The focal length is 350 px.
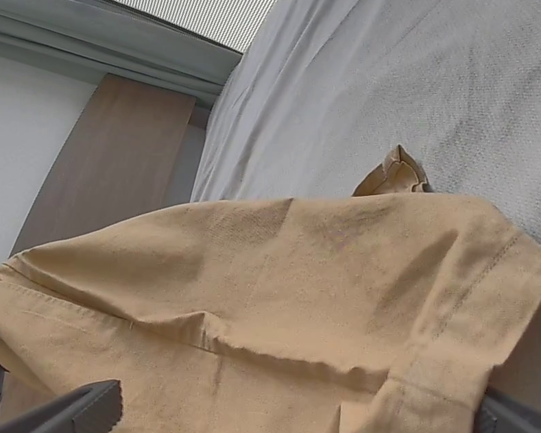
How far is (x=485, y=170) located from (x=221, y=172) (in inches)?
26.76

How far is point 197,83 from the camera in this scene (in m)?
1.334

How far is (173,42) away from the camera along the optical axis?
1.195m

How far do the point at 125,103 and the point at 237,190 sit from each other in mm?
921

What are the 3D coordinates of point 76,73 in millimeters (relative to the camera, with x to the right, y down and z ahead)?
(-805, -584, 1303)

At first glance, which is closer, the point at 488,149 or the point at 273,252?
the point at 488,149

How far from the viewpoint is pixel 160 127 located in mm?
1293

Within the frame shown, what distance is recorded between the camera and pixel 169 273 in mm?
261

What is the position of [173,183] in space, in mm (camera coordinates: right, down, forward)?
(-338, -115, 1219)

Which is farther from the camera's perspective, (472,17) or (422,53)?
(422,53)

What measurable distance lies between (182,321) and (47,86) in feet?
4.811

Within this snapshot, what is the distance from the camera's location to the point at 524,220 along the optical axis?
0.450 ft

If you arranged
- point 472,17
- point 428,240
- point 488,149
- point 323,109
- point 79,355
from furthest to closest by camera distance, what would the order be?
point 323,109
point 79,355
point 472,17
point 488,149
point 428,240

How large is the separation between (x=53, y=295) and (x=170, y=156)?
104.5 cm

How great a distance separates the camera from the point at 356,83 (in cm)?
32.6

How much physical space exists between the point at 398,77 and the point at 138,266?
25.3 cm

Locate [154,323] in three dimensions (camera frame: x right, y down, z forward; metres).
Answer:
(-0.080, 0.074, 0.234)

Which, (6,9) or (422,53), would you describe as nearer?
(422,53)

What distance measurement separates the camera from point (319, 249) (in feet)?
0.627

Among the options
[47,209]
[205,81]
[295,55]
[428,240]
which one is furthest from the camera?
[205,81]

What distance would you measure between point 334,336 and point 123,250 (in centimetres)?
18.6

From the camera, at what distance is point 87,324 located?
24.1cm

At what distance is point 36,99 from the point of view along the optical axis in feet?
4.000
